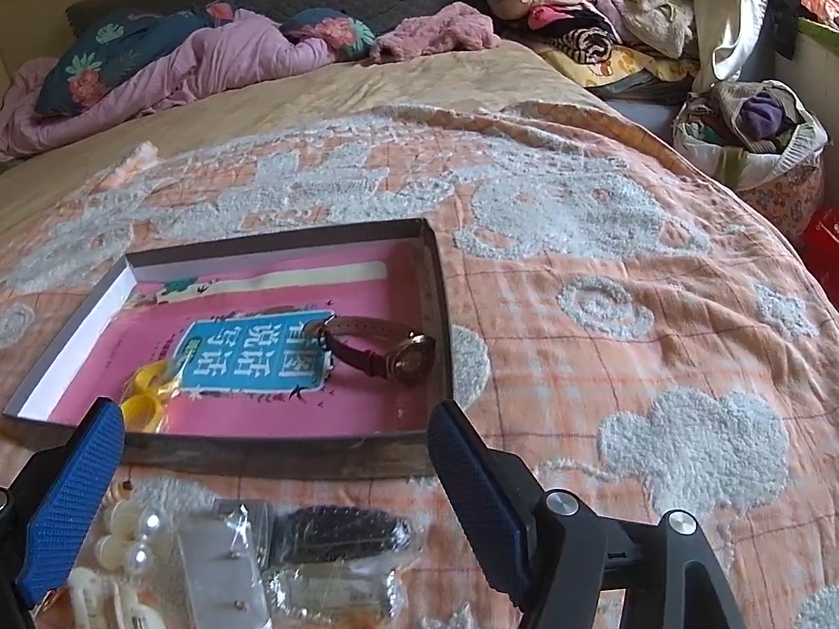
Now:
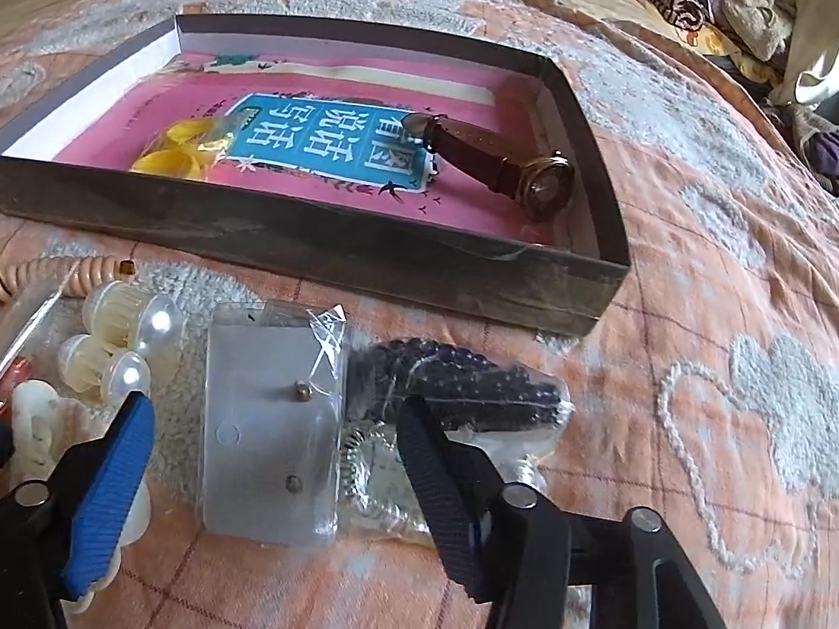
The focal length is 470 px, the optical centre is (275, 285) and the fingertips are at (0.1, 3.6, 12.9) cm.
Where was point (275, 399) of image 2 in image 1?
[221, 560]
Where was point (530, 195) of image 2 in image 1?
[397, 371]
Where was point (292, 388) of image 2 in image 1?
[229, 554]
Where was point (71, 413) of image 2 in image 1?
[106, 584]
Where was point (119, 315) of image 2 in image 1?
[127, 522]
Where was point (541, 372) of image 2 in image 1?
[405, 509]
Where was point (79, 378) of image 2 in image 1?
[109, 561]
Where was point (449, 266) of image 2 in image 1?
[338, 452]
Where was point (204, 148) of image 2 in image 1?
[162, 391]
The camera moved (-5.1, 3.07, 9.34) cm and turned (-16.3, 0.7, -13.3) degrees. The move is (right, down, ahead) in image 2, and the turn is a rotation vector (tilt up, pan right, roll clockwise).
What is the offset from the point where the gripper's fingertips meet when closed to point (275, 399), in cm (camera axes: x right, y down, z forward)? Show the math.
In image 1: (221, 560)
Lens distortion: too large to triangulate
Depth ≈ 12.8 cm
Right of the camera = (x − centre x) × depth / focal length = (275 − 275) × 12.8 / 470 = 0.0 cm
Down from the camera = (y − centre y) × depth / focal length = (399 − 285) × 12.8 / 470 = 3.1 cm
From the fingertips = (right, down, depth) − fingertips = (0.0, 3.1, 12.8) − (0.1, 3.6, 12.9) = (-0.1, -0.5, -0.1) cm
Between the fingers? yes
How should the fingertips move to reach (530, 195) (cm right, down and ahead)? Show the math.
In image 1: (397, 371)
Lens distortion: too large to triangulate
Depth ≈ 19.1 cm
Right of the camera ≈ 11.8 cm
Down from the camera ≈ -4.2 cm
From the fingertips = (right, down, depth) − fingertips = (11.8, -4.2, 19.1) − (0.1, 3.6, 12.9) = (11.7, -7.8, 6.2) cm
Between the fingers? no
